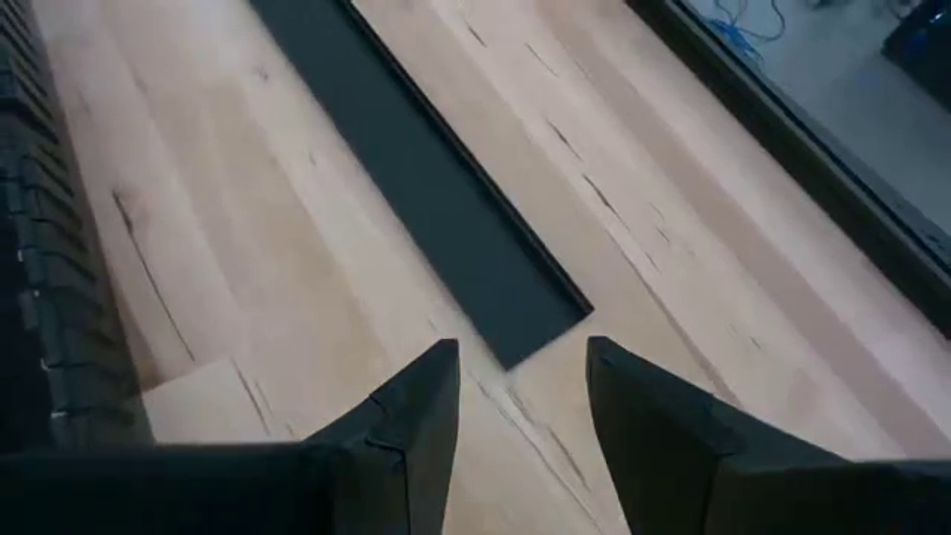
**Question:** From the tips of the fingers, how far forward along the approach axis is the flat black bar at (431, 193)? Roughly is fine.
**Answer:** 15 centimetres or so.

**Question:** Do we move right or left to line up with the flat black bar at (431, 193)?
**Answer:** Going by the photo, left.

